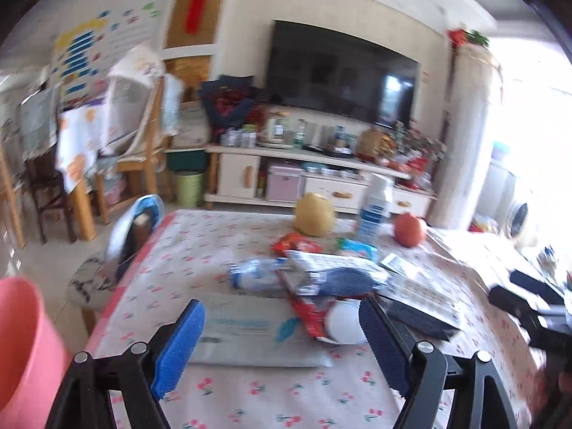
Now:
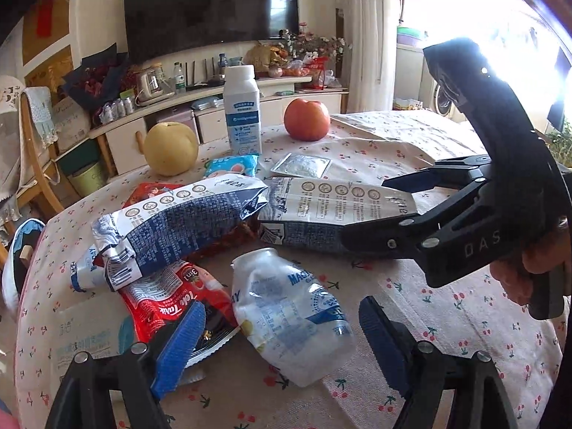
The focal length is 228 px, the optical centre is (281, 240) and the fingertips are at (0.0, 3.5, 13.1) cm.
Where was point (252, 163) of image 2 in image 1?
[372, 253]
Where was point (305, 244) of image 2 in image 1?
[398, 316]
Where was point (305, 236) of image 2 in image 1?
[400, 311]
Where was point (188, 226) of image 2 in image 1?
[346, 281]
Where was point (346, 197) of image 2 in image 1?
[426, 296]
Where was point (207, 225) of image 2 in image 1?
[357, 286]
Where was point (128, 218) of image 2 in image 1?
[313, 261]
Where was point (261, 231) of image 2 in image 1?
[378, 300]
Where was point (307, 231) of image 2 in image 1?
[402, 309]
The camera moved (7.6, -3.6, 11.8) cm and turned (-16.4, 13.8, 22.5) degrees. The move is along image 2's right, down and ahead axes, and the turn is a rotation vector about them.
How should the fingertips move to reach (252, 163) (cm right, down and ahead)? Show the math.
Match in image 1: (372, 253)
Lens distortion: too large to triangulate
Depth ≈ 24.8 cm
Right of the camera ≈ -3.3 cm
Down from the camera ≈ -8.9 cm
Offset = (right, down, depth) − fingertips = (-3.3, -8.9, 24.8) − (0.0, 3.5, 13.1) = (-3.3, -12.4, 11.7) cm
Between the fingers? no
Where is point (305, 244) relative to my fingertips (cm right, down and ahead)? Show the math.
Match in image 1: (398, 316)
Lens distortion: too large to triangulate
Depth ≈ 17.3 cm
Right of the camera = (x − centre x) × depth / focal length = (305 − 281) × 17.3 / 228 = 1.8 cm
Down from the camera = (y − centre y) × depth / focal length = (244 − 240) × 17.3 / 228 = 0.3 cm
Offset = (right, down, depth) − fingertips = (1.8, 0.3, 17.3) − (0.0, 3.5, 13.1) = (1.8, -3.2, 4.2) cm
Between the fingers? no
